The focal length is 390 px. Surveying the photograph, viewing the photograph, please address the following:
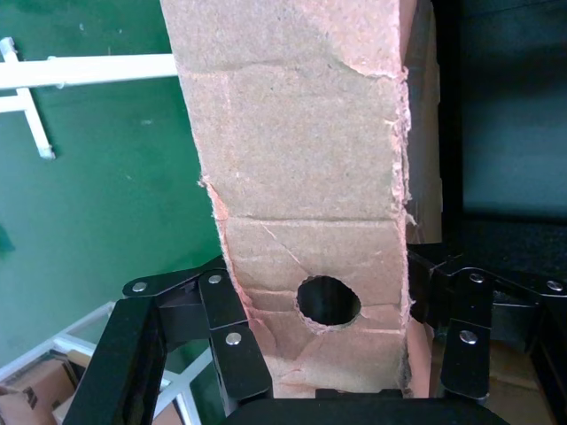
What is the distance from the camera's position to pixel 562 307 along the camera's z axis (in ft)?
0.33

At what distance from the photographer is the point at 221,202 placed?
11.2 cm

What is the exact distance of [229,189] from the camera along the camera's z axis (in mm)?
109

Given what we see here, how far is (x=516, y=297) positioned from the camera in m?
0.11

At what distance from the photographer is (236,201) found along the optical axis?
0.361 ft

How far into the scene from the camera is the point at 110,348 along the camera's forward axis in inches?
3.78

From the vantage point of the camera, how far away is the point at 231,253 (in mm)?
117

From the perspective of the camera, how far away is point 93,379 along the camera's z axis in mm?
87

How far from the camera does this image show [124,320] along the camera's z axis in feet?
0.34
